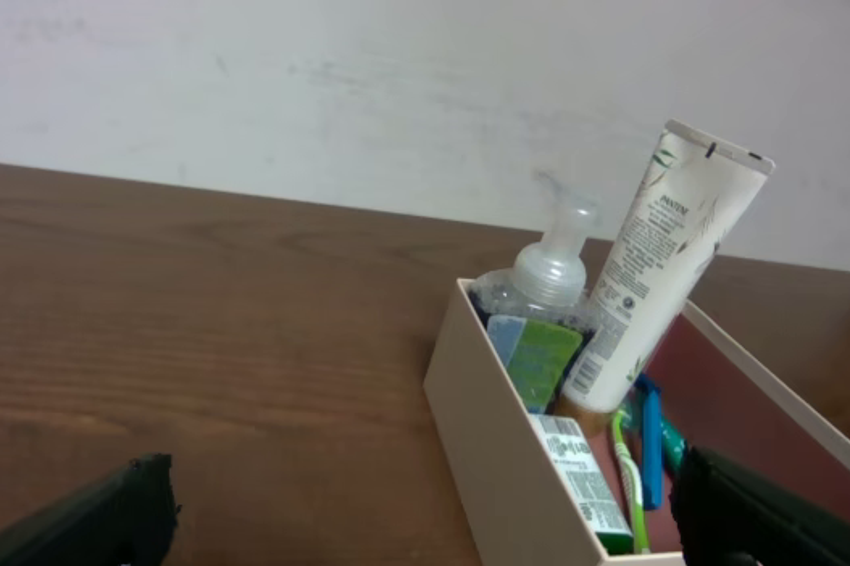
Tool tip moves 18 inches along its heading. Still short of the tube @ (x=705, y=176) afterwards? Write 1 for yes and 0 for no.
0
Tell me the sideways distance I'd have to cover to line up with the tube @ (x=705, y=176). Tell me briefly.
About 6.3 inches to the right, I think.
